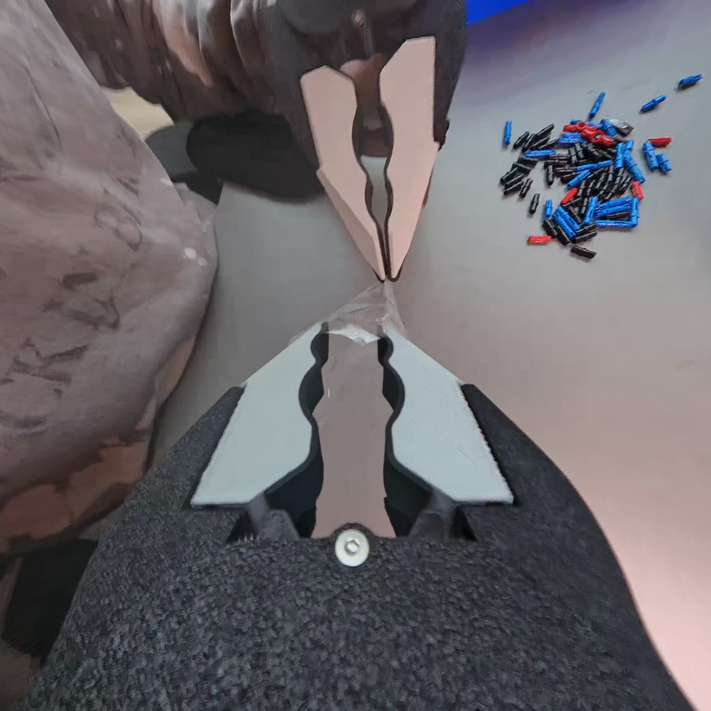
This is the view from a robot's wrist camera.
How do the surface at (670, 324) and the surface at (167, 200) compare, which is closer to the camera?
The surface at (670, 324).

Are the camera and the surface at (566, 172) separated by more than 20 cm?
Yes.

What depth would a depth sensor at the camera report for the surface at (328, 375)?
Approx. 24 cm.

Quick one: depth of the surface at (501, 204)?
Approx. 25 cm.

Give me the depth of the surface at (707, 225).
Approx. 22 cm.

